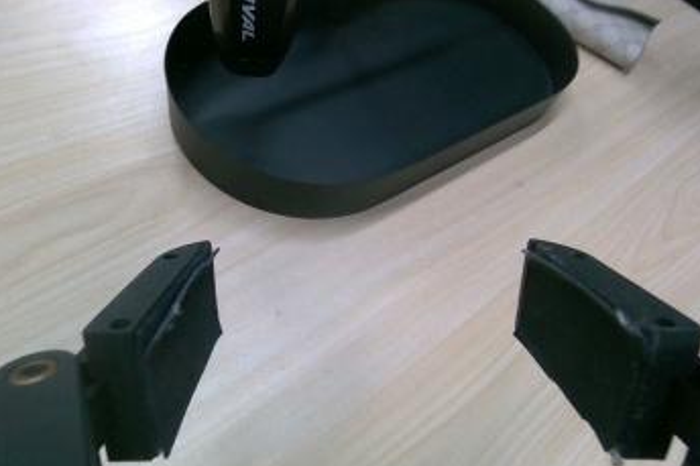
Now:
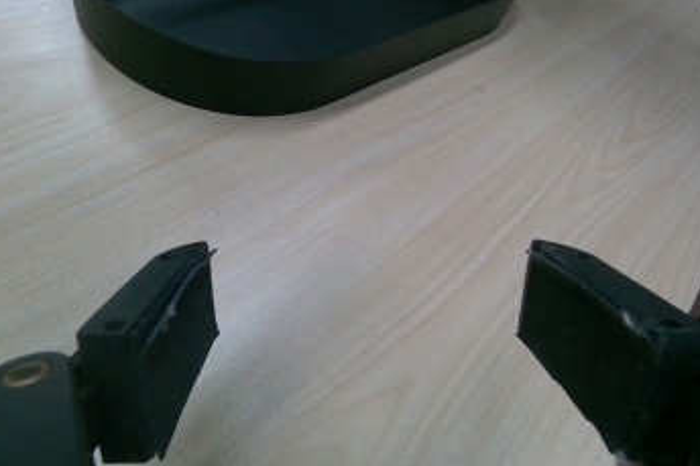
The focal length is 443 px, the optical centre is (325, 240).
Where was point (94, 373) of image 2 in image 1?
on the gripper
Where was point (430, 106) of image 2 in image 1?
[471, 205]
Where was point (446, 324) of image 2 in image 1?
[466, 424]
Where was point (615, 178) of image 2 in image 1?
[646, 279]
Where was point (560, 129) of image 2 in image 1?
[596, 226]
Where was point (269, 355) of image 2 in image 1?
[314, 444]
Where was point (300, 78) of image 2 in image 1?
[354, 192]
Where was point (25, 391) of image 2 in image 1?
on the gripper
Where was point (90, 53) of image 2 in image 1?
[181, 159]
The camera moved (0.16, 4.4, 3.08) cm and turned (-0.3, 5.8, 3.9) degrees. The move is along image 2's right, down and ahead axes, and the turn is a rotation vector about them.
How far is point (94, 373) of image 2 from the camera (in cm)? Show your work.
Match in image 1: it moves with the camera, so can't triangulate
Depth ~ 6.6 cm
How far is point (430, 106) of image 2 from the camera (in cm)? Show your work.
Match in image 1: (471, 205)
Lens distortion: small
With the camera's turn undone = (471, 205) rotated by (0.3, -5.8, -3.9) degrees = (420, 196)
Shift in y = 196 - 106 = 90 px
Pixels from centre = 196 - 240 = -44 px
Depth = (focal length * move down - pixels from centre * move ahead) / shift = (443 * 4.4 - (-44) * 3.08) / 90 = (1949.2 - (-135.52)) / 90 = 2084.72 / 90 = 23.2 cm
